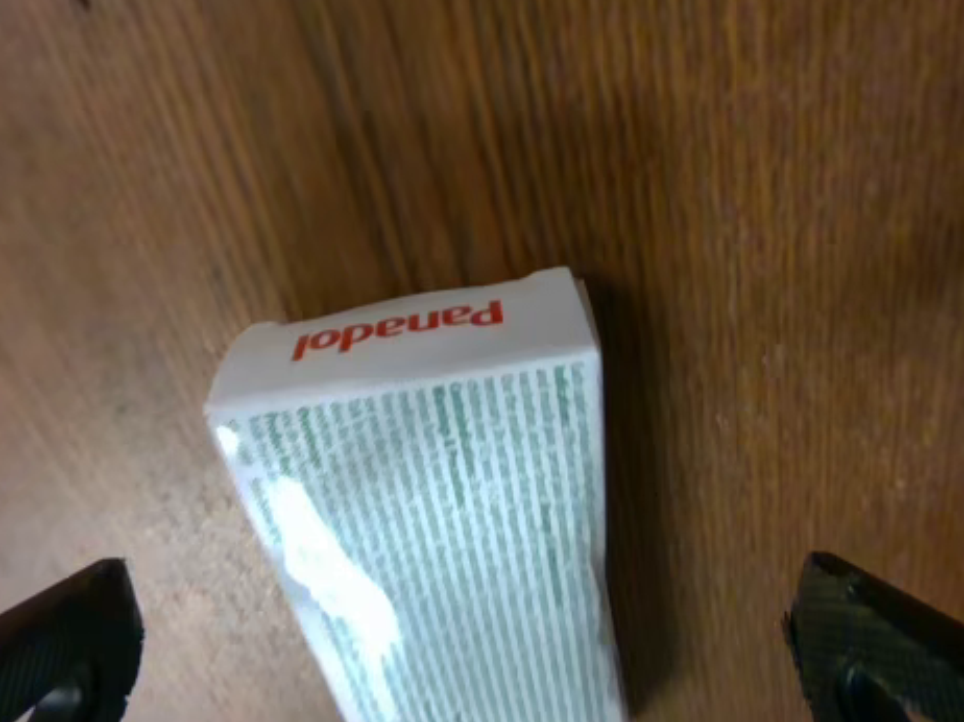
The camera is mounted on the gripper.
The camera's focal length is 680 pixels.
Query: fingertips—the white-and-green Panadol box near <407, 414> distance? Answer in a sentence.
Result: The white-and-green Panadol box near <407, 414> is 0.029 m away.
